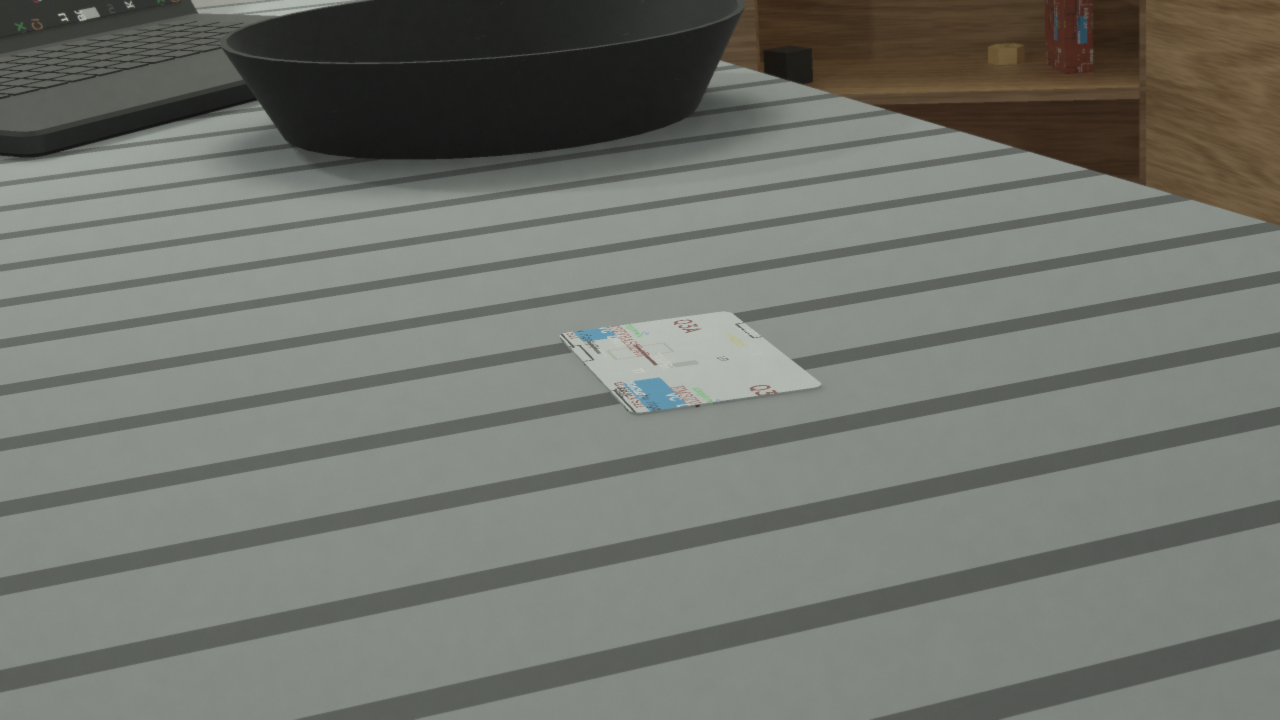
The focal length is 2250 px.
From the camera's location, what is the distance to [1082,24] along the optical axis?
2.203 meters

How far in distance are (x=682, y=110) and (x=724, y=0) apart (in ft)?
0.286

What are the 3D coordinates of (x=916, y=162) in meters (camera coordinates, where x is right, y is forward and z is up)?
(0.109, 0.883, 0.078)

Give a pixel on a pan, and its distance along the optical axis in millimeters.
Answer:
(480, 88), 924 millimeters

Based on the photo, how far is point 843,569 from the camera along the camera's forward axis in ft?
1.584

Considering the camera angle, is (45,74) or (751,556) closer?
(751,556)

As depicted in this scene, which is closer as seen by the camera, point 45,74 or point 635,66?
point 635,66

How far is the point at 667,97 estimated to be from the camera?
0.975 m

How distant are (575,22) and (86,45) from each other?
31.4 cm

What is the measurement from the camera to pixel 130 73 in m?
1.163

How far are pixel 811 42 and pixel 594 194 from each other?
5.124 feet

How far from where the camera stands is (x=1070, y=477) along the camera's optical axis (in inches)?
20.82

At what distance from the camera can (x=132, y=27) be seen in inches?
52.82

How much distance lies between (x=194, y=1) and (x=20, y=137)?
365.4cm

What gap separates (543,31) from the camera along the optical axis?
1.132 metres

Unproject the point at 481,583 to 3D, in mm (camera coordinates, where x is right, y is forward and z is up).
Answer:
(-34, 488, -49)

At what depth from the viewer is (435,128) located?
3.083 ft

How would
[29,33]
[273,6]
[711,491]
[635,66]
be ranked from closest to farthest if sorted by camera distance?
[711,491] → [635,66] → [29,33] → [273,6]
